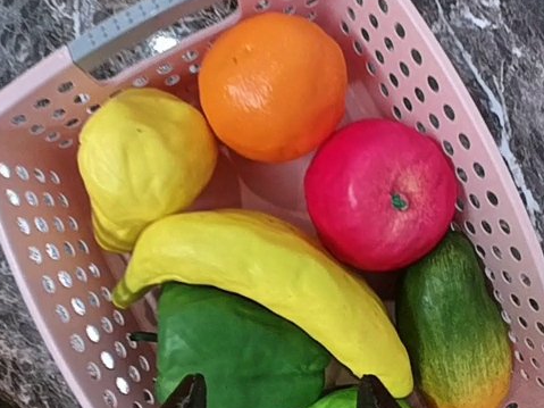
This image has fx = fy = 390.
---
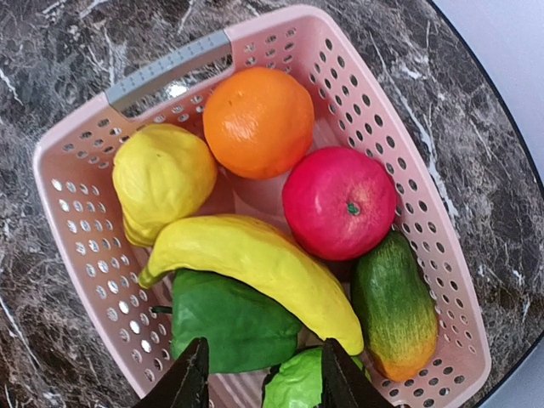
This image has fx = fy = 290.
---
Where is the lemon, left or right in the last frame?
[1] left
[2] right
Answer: [1] left
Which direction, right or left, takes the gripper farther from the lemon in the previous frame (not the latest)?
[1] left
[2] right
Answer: [2] right
